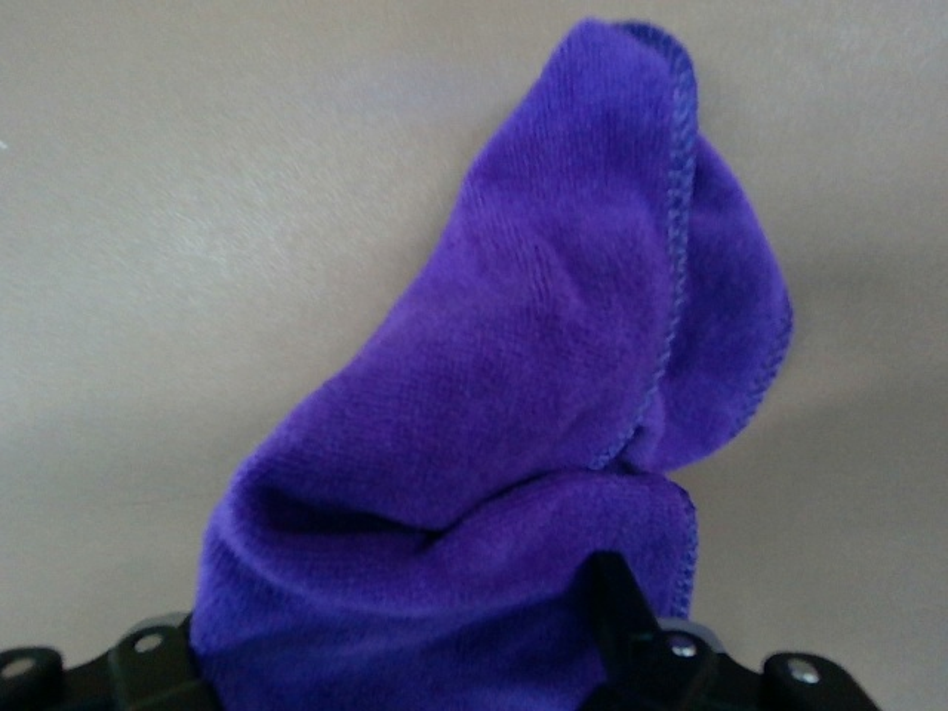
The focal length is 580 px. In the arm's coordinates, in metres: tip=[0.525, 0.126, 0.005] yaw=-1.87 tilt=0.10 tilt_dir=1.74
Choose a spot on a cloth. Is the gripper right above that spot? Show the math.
Cloth: pixel (562, 371)
Where the gripper would land: (439, 566)
Error right in the image ~ 0.031 m
Error up in the image ~ 0.064 m
Image right, in the arm's axes = (cos(yaw), sin(yaw)) = (cos(-1.87), sin(-1.87)) = (-0.295, -0.956)
Image up, in the arm's axes = (-sin(yaw), cos(yaw)) = (0.956, -0.295)
Move = error right * image right + error up * image up = 0.031 * (-0.295, -0.956) + 0.064 * (0.956, -0.295) = (0.052, -0.049) m
Target = tip + move = (0.525, 0.126) + (0.052, -0.049) = (0.577, 0.077) m
Distance to move = sqrt(0.052**2 + (-0.049)**2) = 0.071 m
Lined up (within 0.02 m)? 0.071 >= 0.02, so no
